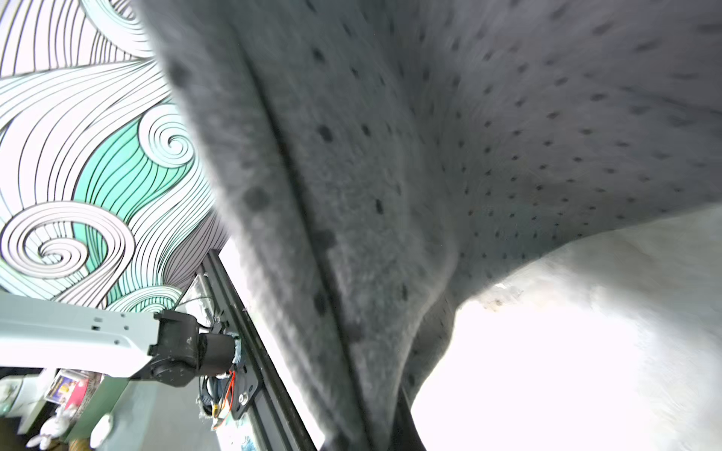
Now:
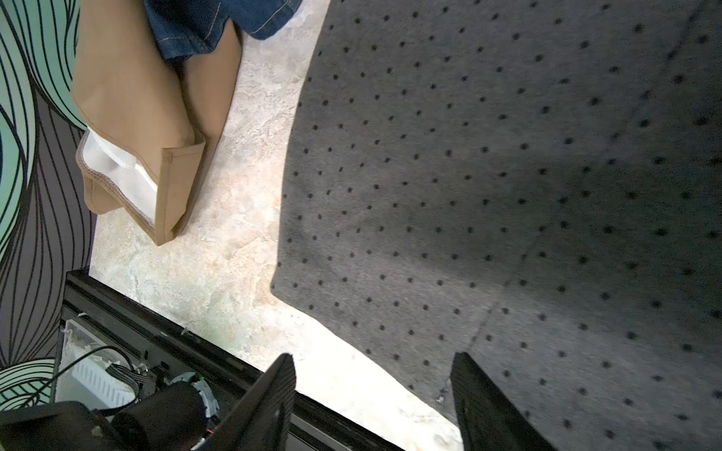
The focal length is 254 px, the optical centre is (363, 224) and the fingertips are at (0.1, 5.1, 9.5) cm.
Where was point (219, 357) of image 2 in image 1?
[253, 335]
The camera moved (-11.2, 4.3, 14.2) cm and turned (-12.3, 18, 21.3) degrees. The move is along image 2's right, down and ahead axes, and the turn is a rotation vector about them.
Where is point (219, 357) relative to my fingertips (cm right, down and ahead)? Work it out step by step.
In image 1: (253, 335)
Lens distortion: small
Corrected for the turn = (253, 335) rotated by (12.3, -18, -21.3) degrees = (204, 338)
Disparity in y = 338 − 357 = -19 px
Pixels from centre = 338 − 224 = 114 px
Depth = (focal length × move down − pixels from centre × move ahead) / disparity = (254 × 4.3 − 114 × 14.2) / (-19) = (1092.2 − 1618.8) / (-19) = -526.6 / (-19) = 27.7 cm
Right of the camera ≈ -15.9 cm
Down from the camera ≈ 13.7 cm
From the fingertips = (right, down, depth) − fingertips = (-15.9, 13.7, 27.7) − (0.1, 5.1, 9.5) = (-16.0, 8.6, 18.2) cm
Between the fingers? no
